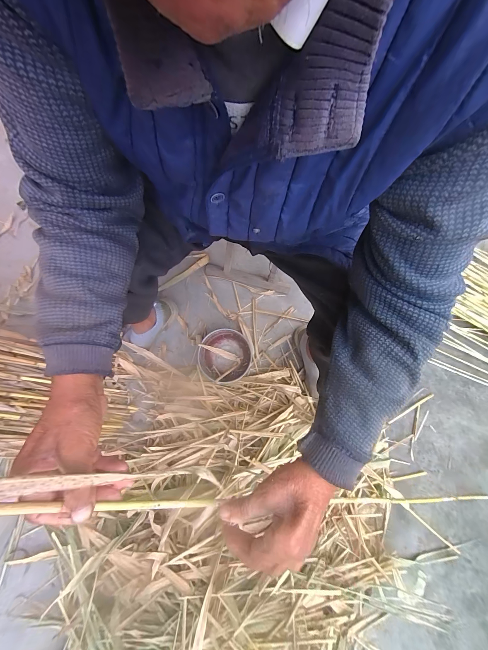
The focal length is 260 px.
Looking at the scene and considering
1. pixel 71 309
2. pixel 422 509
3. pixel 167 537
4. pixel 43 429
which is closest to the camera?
pixel 43 429

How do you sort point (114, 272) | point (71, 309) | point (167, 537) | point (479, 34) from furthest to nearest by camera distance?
point (167, 537)
point (114, 272)
point (71, 309)
point (479, 34)

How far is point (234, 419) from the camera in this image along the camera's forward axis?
739mm

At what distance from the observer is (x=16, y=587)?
707 millimetres

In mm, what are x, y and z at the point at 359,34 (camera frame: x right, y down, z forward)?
(55, -138, 121)

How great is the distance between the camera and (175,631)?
511mm

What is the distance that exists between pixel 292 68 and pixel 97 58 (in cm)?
13.5

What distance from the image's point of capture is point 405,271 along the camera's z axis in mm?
250

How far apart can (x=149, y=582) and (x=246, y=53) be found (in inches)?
31.54

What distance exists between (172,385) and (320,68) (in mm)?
766

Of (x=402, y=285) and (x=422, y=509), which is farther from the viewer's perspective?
(x=422, y=509)

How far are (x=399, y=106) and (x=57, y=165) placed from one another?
11.50 inches

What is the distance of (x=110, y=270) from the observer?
314 millimetres

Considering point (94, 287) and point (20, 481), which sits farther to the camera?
point (94, 287)

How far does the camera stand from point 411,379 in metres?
0.279

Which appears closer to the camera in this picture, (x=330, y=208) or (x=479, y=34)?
(x=479, y=34)

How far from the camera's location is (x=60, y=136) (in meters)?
0.227

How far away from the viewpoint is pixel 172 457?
68.2 centimetres

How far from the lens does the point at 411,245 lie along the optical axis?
0.773 feet

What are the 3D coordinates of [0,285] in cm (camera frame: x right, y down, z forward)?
(-79.2, -12.7, 82.9)

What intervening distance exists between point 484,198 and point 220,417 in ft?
2.289

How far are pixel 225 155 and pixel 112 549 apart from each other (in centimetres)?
74.8

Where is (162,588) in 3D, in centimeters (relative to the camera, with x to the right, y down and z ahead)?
(-16.7, 54.2, 52.5)
